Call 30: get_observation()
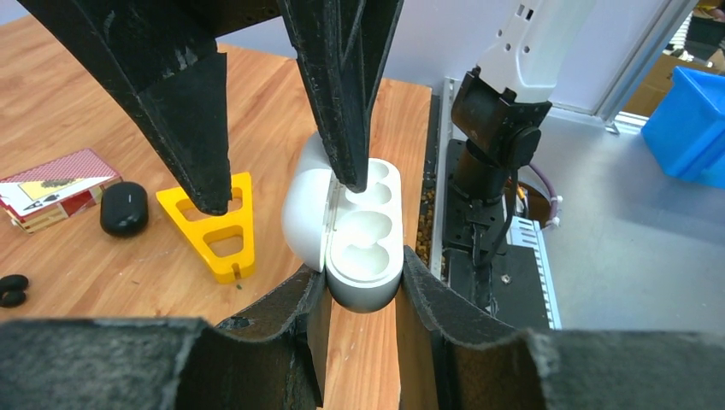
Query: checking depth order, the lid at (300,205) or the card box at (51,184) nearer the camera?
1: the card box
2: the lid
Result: 2
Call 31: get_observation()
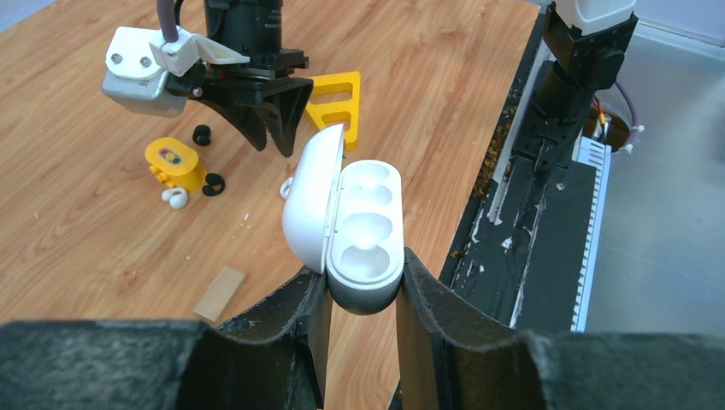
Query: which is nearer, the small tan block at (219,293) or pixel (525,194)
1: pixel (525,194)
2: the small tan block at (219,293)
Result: 2
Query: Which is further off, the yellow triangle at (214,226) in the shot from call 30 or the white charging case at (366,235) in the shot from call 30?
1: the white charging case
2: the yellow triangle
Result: 2
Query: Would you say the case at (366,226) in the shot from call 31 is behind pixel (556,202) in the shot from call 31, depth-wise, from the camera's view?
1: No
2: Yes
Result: 1
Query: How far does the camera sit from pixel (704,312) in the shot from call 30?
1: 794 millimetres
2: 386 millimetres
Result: 2
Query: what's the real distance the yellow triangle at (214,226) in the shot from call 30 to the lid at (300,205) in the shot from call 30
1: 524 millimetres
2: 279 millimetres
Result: 2
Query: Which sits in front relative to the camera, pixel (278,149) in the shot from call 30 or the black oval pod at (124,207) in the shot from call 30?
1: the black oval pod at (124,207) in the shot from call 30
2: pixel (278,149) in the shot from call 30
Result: 1
